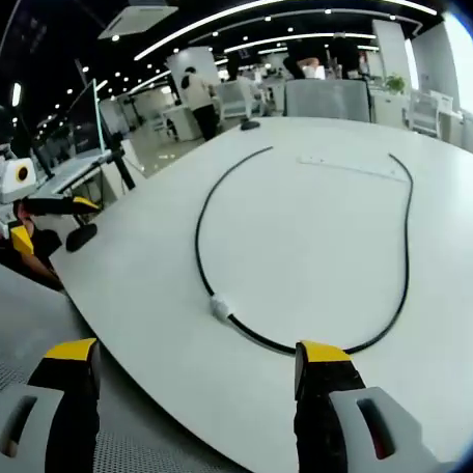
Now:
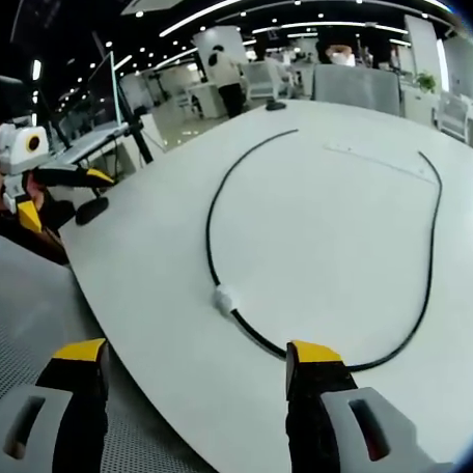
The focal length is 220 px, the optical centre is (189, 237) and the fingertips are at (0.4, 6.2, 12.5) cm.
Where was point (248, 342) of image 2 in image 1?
[248, 343]
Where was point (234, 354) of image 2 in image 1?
[235, 354]
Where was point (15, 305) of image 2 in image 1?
[16, 330]
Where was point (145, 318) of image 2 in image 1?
[146, 333]
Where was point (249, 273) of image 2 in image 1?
[240, 282]
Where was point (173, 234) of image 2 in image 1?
[164, 254]
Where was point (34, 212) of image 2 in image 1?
[27, 237]
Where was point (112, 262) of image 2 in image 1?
[108, 285]
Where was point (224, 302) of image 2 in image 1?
[221, 309]
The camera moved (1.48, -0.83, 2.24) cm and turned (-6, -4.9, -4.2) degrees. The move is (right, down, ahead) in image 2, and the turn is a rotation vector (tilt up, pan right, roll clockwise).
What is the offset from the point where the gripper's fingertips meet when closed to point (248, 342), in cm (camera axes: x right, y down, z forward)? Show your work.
In image 1: (248, 343)
Lens distortion: large, but it has little effect on this depth
Without the rotation = (248, 343) rotated by (6, 4.9, 4.2) degrees = (258, 323)
Disparity in y = 323 - 342 = -19 px
Pixels from centre = 323 - 237 = 86 px
Depth = (focal length * move down - pixels from centre * move ahead) / disparity = (220 * (-0.83) - 86 * 2.24) / (-19) = (-182.6 - 192.64) / (-19) = -375.24 / (-19) = 19.7 cm
Right of the camera ~ 5.9 cm
Down from the camera ~ 10.5 cm
Offset = (right, down, depth) - fingertips = (5.9, 10.5, 19.7) - (0.4, 6.2, 12.5) = (5.5, 4.3, 7.2) cm
Between the fingers? no
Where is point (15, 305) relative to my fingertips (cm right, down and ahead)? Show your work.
In image 1: (16, 330)
Lens distortion: large, but it has little effect on this depth
Without the rotation = (16, 330) rotated by (6, 4.9, 4.2) degrees = (45, 288)
Disparity in x = 45 - 15 = 30 px
Pixels from centre = 45 - 189 = -144 px
Depth = (focal length * move right - pixels from centre * move ahead) / disparity = (220 * 1.48 - (-144) * 2.24) / 30 = (325.6 - (-322.56)) / 30 = 648.16 / 30 = 21.6 cm
Right of the camera ~ -23.5 cm
Down from the camera ~ 9.1 cm
Offset = (right, down, depth) - fingertips = (-23.5, 9.1, 21.6) - (0.4, 6.2, 12.5) = (-23.9, 2.9, 9.1) cm
Between the fingers? no
